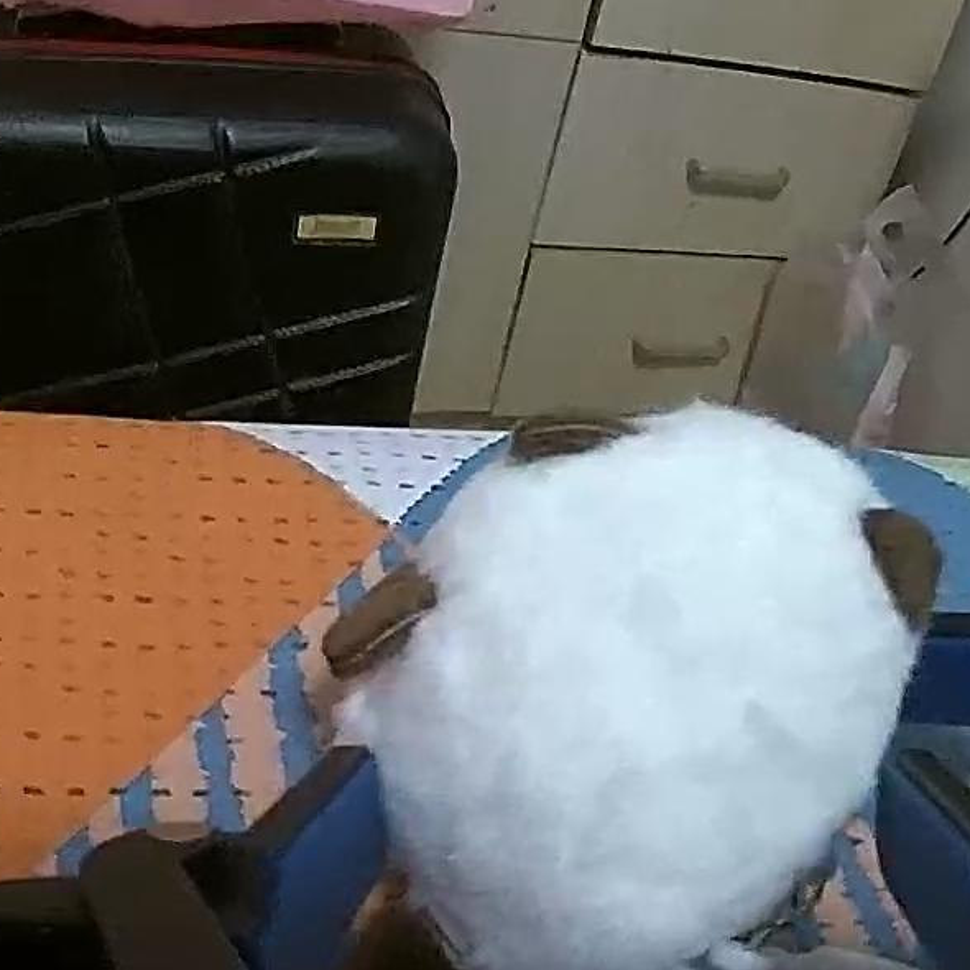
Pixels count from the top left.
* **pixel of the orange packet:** not visible
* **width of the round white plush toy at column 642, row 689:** 6.7 centimetres
